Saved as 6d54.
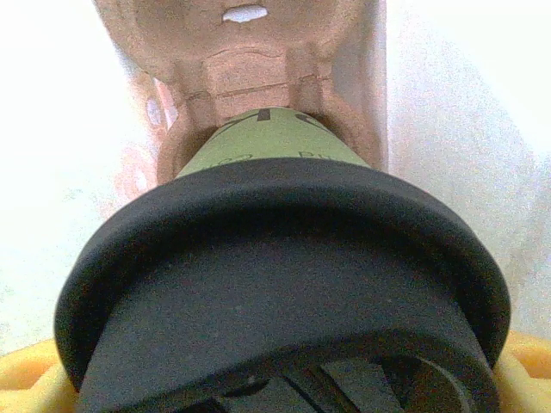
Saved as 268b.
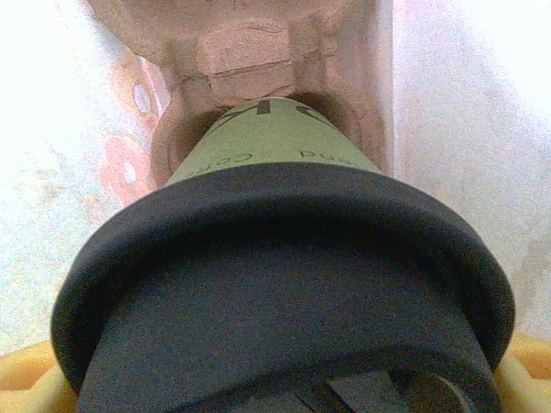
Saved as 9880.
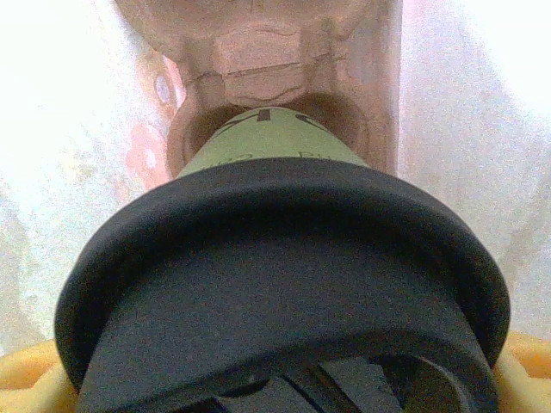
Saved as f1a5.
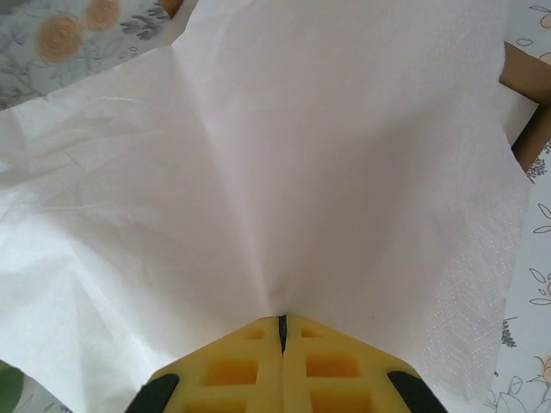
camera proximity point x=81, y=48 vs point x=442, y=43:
point x=442, y=43
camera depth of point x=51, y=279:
10 cm
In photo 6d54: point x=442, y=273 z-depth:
7 cm
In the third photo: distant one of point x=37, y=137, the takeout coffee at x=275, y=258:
point x=37, y=137
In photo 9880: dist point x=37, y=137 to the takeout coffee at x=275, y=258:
20 cm
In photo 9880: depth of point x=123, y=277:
6 cm
